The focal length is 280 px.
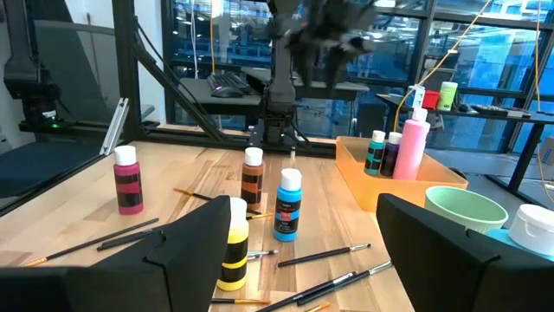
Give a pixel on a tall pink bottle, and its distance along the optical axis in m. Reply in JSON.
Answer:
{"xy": [413, 138], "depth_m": 0.583}

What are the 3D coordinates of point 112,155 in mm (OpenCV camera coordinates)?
(-377, 0, 621)

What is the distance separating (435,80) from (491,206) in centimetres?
249.4

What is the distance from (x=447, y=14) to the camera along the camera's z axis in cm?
336.7

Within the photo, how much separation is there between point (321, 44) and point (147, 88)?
2195 millimetres

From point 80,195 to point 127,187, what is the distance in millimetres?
121

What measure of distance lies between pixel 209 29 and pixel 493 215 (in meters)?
3.376

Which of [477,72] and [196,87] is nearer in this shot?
[196,87]

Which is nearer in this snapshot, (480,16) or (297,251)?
(297,251)

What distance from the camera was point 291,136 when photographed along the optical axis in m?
0.750

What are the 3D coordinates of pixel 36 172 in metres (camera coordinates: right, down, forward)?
(-0.975, 0.066, 1.102)

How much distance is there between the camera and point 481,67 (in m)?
3.452

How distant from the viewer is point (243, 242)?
28.9cm

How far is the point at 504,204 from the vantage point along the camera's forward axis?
2.484m

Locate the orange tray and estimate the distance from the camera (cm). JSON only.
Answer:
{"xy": [400, 188], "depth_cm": 47.1}

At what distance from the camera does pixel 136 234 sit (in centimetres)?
37.4

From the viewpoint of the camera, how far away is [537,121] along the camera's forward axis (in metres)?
2.118

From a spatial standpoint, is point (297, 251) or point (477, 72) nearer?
point (297, 251)

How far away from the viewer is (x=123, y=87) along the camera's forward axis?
0.677m
